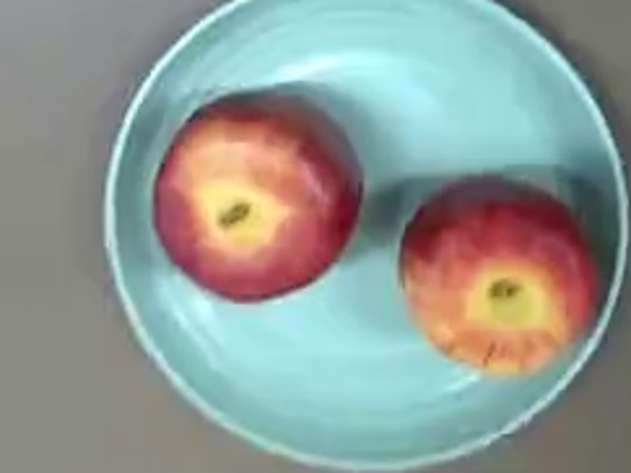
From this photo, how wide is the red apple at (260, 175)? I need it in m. Approx. 0.072 meters
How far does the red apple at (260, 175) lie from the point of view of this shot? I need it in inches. Approx. 13.5 inches
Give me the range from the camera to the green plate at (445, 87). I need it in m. Approx. 0.386 meters
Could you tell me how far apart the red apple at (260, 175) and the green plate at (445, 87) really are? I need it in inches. Approx. 3.5 inches
